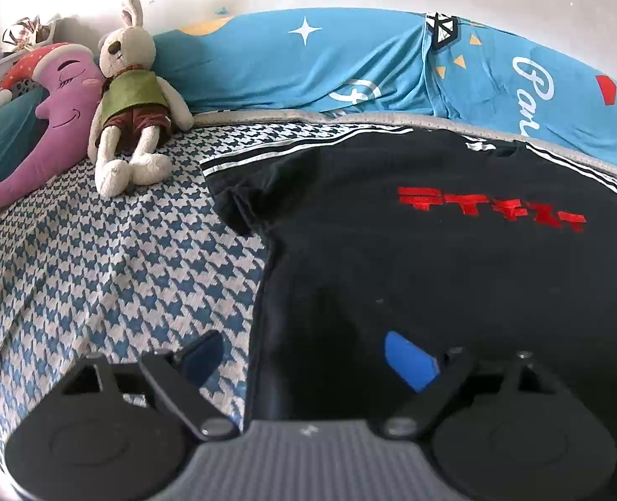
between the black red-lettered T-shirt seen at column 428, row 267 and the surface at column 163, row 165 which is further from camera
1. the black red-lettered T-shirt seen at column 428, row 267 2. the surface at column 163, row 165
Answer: 2
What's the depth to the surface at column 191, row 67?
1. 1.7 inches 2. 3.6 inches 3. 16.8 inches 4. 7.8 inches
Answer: 3
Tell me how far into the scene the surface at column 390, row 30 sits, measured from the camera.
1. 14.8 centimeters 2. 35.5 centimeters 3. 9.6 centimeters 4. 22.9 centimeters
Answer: 2
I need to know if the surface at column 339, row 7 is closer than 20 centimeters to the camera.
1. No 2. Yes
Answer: 1
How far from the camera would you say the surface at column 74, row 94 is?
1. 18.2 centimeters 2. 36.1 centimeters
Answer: 2
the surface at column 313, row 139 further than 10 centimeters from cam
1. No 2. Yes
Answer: 2
